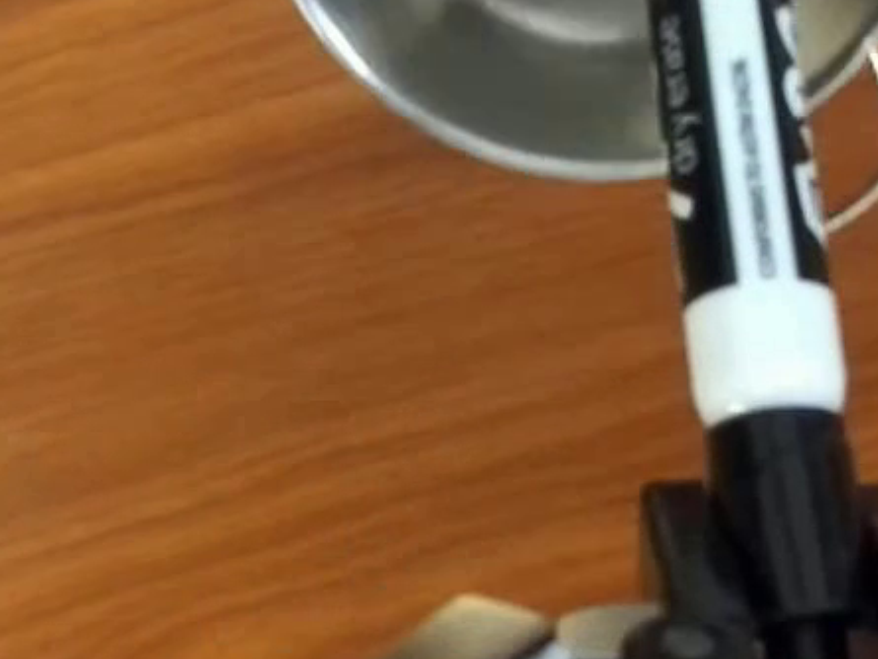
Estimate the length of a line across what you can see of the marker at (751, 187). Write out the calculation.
Real span ~ 1.7 cm
Edge pixels: (666, 198), (815, 179)
Span in pixels = sqrt((815 - 666)**2 + (198 - 179)**2) = 150 px
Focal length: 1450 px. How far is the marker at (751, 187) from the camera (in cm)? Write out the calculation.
Depth = focal length * real span / span in pixels = 1450 * 1.7 / 150 = 16.4 cm
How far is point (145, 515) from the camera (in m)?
0.332
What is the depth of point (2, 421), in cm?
32.2
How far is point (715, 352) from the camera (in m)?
0.160
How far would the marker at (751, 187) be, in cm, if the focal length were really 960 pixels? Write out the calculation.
Depth = focal length * real span / span in pixels = 960 * 1.7 / 150 = 10.9 cm
